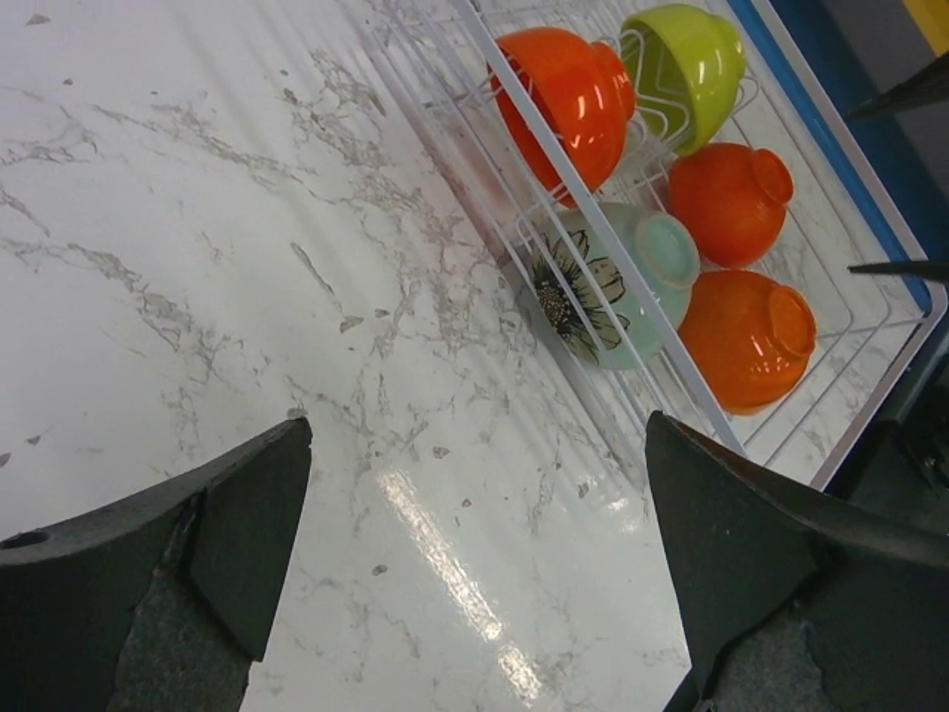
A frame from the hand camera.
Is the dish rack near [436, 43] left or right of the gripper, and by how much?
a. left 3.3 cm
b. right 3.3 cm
a.
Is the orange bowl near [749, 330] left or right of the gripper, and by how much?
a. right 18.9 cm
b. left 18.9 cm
a.
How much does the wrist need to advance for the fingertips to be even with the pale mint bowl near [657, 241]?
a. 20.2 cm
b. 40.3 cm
a.
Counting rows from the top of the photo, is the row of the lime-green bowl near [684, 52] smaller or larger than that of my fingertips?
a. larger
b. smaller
b.
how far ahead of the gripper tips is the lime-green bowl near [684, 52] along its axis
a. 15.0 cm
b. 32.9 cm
b.
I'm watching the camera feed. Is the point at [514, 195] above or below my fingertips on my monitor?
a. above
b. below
a.
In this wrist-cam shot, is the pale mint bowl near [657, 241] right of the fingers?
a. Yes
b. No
a.
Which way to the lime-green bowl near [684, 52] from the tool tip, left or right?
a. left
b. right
b.
